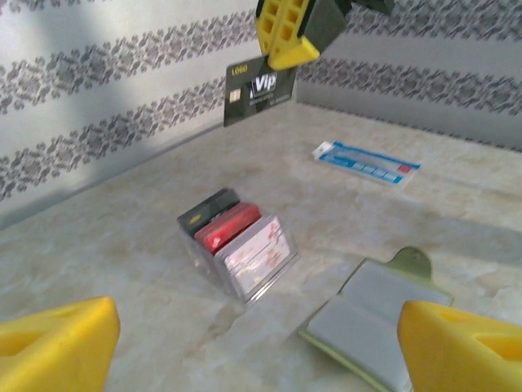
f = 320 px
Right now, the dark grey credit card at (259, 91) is 21.5 cm from the gripper tips.
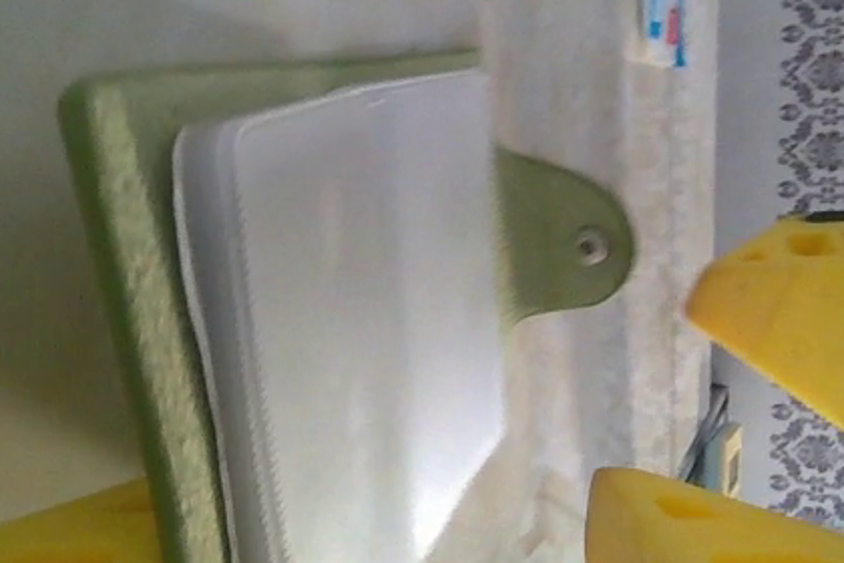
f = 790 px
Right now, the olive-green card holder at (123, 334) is 4.6 cm from the gripper tips.
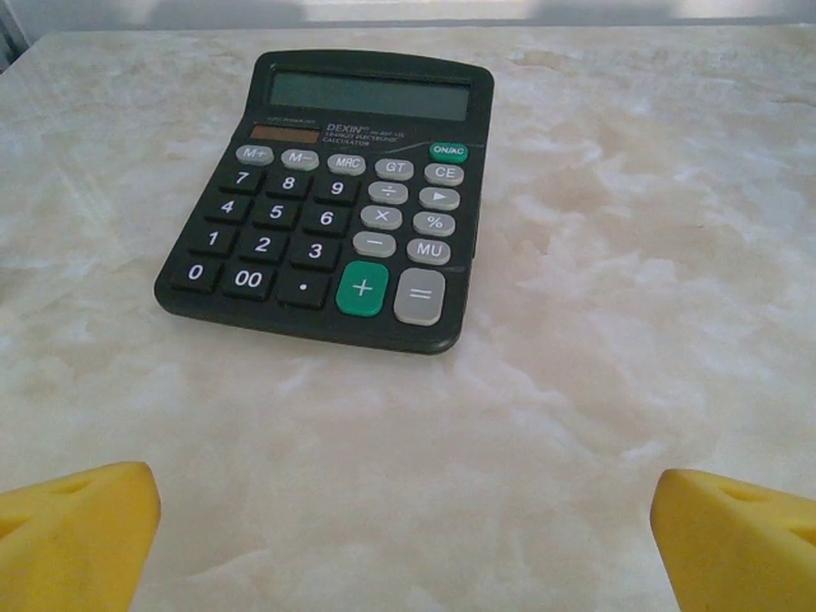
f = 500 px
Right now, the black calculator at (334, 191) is 14.5 cm from the gripper tips.
